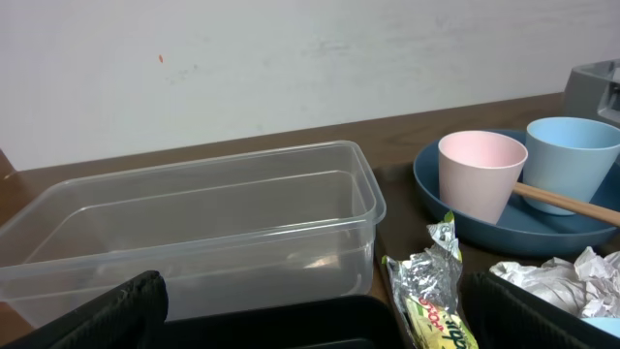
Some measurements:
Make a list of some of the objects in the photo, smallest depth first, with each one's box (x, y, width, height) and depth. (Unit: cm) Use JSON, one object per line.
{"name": "crumpled white tissue", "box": [490, 247, 130, 71], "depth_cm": 21.4}
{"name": "black tray", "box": [153, 296, 251, 53], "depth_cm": 23.6}
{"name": "wooden stick", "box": [513, 182, 107, 45], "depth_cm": 24.9}
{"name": "crumpled snack wrapper", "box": [383, 212, 95, 137], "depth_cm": 25.4}
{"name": "pink cup", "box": [439, 131, 89, 93], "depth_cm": 27.0}
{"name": "light blue cup", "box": [523, 117, 97, 98], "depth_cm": 28.1}
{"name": "blue plate", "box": [414, 130, 206, 127], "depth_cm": 31.7}
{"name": "clear plastic container", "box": [0, 142, 386, 185], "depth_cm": 36.9}
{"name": "gray plastic device", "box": [564, 59, 56, 69], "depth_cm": 40.2}

